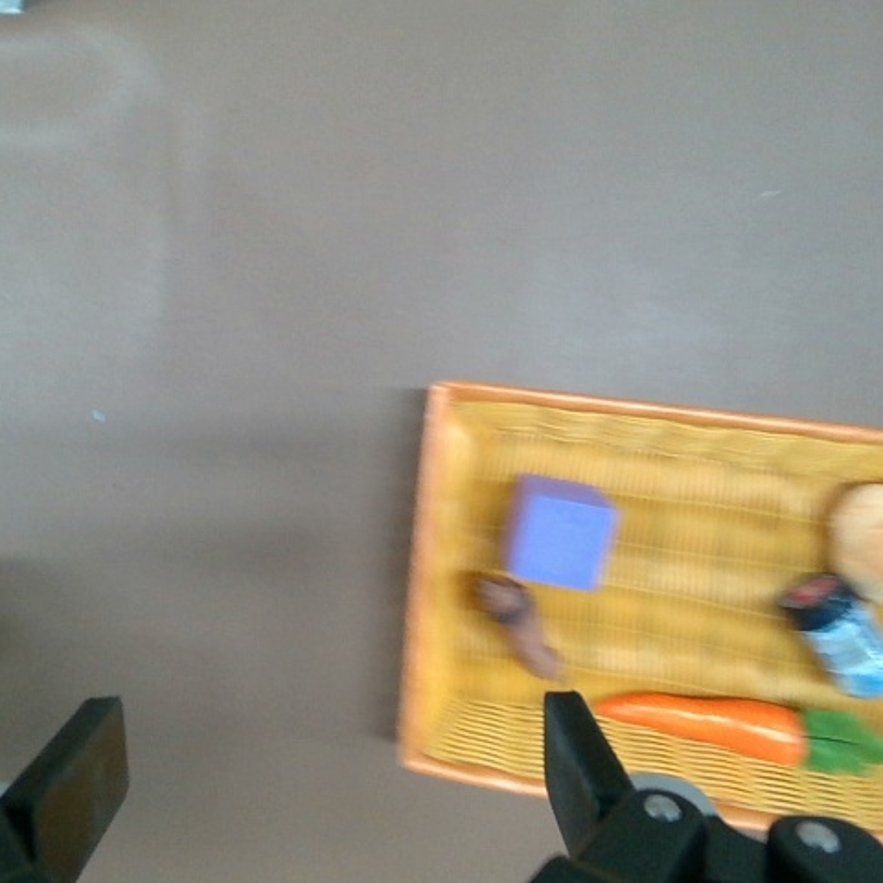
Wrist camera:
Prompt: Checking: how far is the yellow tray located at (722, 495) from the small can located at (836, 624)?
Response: The distance is about 114 millimeters.

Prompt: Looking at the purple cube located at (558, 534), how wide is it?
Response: That'd be about 69 millimeters.

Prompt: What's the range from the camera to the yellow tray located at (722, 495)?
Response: 527 millimeters or so.

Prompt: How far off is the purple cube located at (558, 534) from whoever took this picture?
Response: Looks like 484 millimeters.

